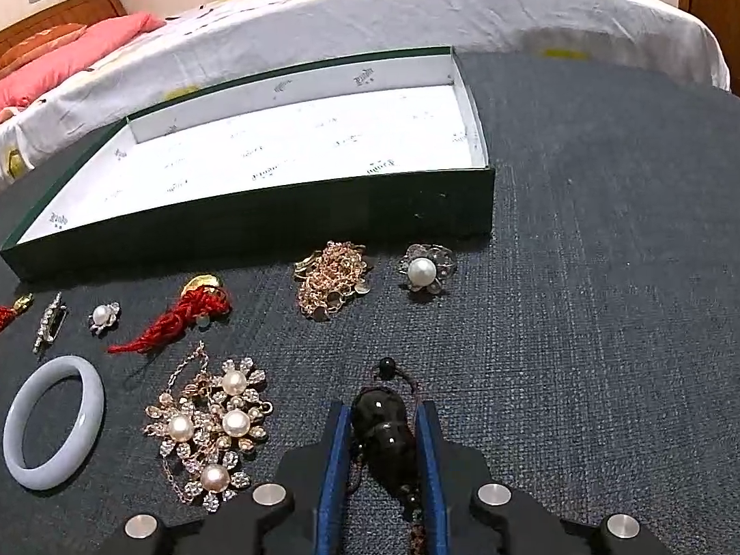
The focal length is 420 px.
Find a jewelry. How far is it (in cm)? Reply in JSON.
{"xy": [332, 275], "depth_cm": 17.2}
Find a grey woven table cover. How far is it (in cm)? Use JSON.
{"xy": [685, 330], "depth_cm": 13.7}
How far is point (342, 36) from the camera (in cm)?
48.7
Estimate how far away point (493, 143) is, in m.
0.249
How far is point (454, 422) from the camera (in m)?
0.130
